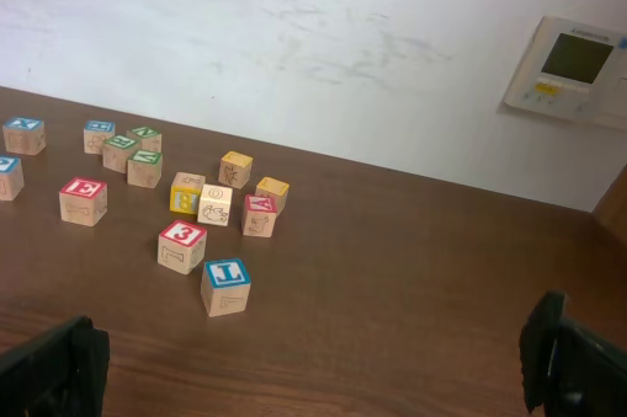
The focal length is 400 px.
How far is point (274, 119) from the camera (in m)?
0.606
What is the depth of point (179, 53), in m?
0.560
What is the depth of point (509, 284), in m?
0.439
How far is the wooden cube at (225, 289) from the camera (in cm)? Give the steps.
Physical span ≈ 4.1 cm
Edges: (221, 261), (230, 313)
Span in the image = √((230 - 221)² + (313 - 261)²) = 53 px
Depth = focal length × physical span / span in the image = 400 × 4.1 / 53 = 30.9 cm
